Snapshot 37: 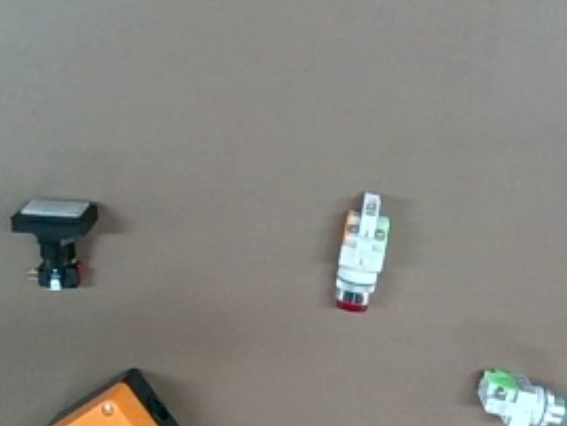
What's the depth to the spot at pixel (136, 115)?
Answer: The range from the camera to the spot at pixel (136, 115) is 59.3 cm.
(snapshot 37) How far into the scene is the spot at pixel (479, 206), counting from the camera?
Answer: The camera sees the spot at pixel (479, 206) at a depth of 58.5 cm.
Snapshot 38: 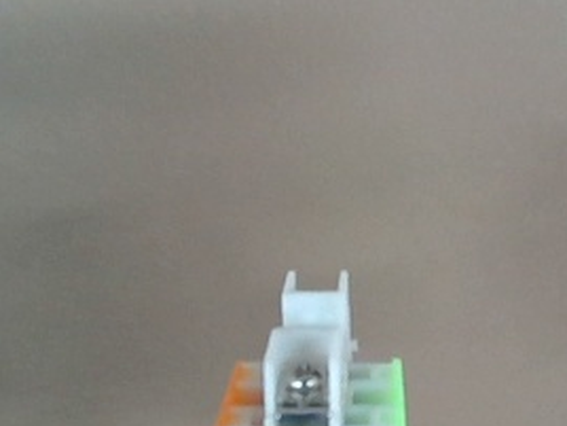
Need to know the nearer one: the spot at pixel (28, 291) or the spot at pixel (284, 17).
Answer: Depth-wise, of the spot at pixel (28, 291) and the spot at pixel (284, 17), the nearer is the spot at pixel (284, 17).
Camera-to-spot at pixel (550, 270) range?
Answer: The range from the camera to the spot at pixel (550, 270) is 28.7 cm.
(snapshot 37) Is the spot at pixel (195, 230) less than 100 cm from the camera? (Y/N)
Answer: Y
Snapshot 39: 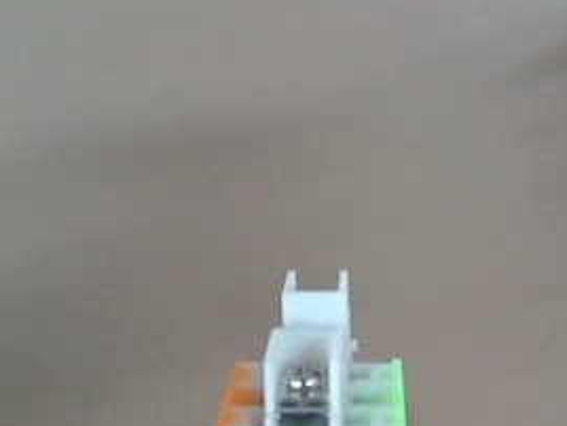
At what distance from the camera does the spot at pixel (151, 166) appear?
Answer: The z-distance from the camera to the spot at pixel (151, 166) is 49.7 cm.
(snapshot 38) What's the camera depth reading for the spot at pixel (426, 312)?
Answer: Relative to the camera, the spot at pixel (426, 312) sits at a depth of 29.6 cm.
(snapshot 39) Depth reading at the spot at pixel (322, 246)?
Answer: The camera's distance to the spot at pixel (322, 246) comes out to 50.7 cm.
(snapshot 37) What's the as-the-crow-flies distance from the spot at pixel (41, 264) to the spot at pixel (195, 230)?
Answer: As the crow flies, the spot at pixel (41, 264) to the spot at pixel (195, 230) is 10.9 cm.
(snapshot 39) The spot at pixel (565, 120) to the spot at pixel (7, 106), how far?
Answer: distance from the spot at pixel (565, 120) to the spot at pixel (7, 106) is roughly 32.8 cm
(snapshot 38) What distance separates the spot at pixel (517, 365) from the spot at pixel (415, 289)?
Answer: Straight-line distance, the spot at pixel (517, 365) to the spot at pixel (415, 289): 5.1 cm.
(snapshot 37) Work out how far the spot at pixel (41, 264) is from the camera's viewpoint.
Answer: The spot at pixel (41, 264) appears at a camera distance of 59.9 cm.
